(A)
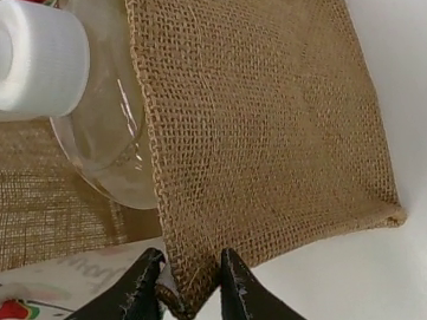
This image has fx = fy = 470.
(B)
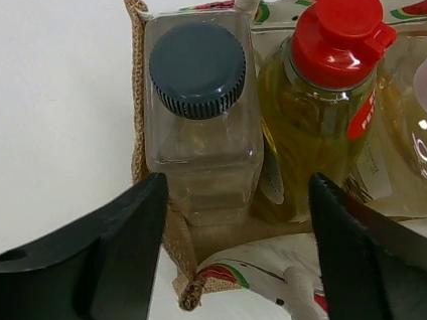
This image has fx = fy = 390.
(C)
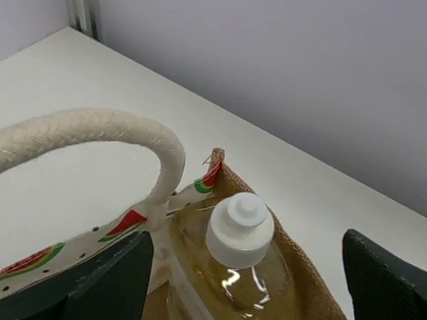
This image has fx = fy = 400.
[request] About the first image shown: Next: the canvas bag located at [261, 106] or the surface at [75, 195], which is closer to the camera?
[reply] canvas bag located at [261, 106]
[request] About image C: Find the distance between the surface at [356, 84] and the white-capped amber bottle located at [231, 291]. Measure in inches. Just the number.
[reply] 12.5
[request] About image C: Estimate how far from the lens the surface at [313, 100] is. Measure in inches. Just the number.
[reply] 18.7
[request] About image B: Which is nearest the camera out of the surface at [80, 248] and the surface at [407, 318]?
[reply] surface at [407, 318]
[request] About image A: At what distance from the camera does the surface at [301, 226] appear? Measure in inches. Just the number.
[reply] 6.6
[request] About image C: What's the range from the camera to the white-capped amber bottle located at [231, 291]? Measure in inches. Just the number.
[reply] 7.7
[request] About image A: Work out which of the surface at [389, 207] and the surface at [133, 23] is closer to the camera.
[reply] surface at [133, 23]
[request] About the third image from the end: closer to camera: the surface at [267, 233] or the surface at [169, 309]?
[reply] surface at [169, 309]
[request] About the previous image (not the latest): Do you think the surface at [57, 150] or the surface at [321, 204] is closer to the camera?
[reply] surface at [321, 204]
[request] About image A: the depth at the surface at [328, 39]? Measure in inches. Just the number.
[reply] 8.7
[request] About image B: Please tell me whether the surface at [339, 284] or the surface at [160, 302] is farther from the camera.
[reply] surface at [160, 302]
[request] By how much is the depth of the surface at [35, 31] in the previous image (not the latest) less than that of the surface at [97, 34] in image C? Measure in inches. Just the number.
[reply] 10.6
